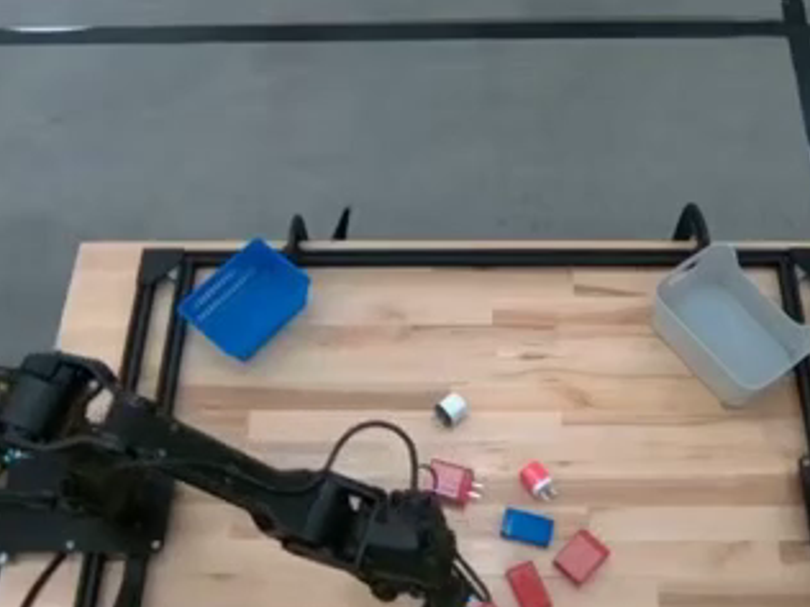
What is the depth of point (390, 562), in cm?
75.9
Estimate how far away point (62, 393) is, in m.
0.680
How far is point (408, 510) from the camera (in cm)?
88.4
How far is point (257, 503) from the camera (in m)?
0.715
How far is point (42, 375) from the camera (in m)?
0.675
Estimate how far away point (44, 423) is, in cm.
66.7
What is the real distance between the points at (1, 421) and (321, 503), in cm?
27.0
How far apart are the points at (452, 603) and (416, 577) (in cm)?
9.5
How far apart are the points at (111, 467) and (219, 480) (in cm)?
25.4
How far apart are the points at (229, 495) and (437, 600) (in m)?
0.255
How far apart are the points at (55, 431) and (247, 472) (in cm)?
15.9
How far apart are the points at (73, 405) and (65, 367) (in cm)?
3.4
